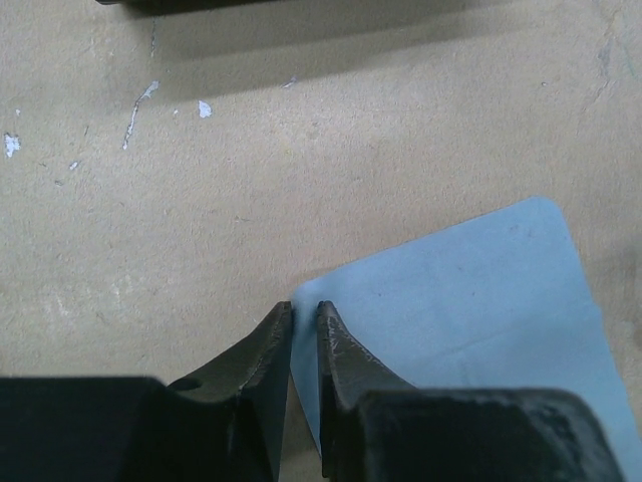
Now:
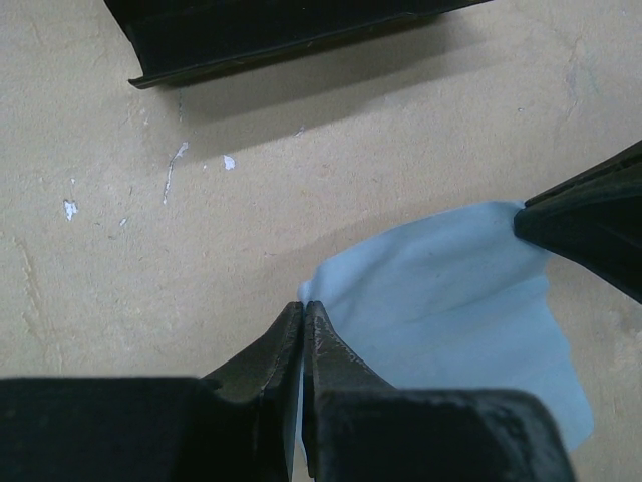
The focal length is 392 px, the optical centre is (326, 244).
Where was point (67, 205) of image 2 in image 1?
[8, 139]
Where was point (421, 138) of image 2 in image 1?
[429, 104]
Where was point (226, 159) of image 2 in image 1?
[201, 105]
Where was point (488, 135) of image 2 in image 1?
[504, 108]
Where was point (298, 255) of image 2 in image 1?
[274, 223]
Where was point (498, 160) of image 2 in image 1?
[513, 138]
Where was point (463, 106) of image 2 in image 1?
[480, 74]
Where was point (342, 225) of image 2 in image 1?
[329, 194]
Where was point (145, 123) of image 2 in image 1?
[111, 54]
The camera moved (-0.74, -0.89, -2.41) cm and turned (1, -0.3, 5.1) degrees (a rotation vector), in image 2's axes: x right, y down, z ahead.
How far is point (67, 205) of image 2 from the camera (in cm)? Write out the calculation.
In image 1: (8, 139)
Lens distortion: small
Without the rotation = (8, 139) rotated by (-1, 0.3, -5.1) degrees = (5, 175)
Shift in x = 5 − 67 = -62 px
Pixels from centre = 5 − 326 = -321 px
Depth = (focal length × move right − pixels from centre × move ahead) ÷ shift = (392 × (-0.74) − (-321) × (-2.41)) ÷ (-62) = (-290.08 − 773.61) ÷ (-62) = -1063.69 ÷ (-62) = 17.2 cm
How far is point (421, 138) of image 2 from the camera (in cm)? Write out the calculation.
In image 1: (429, 104)
Lens distortion: small
Without the rotation = (429, 104) rotated by (-1, 0.3, -5.1) degrees = (418, 103)
Shift in y = 103 − 138 = -35 px
Pixels from centre = 103 − 244 = -141 px
Depth = (focal length × move down − pixels from centre × move ahead) ÷ shift = (392 × (-0.89) − (-141) × (-2.41)) ÷ (-35) = (-348.88 − 339.81) ÷ (-35) = -688.69 ÷ (-35) = 19.7 cm
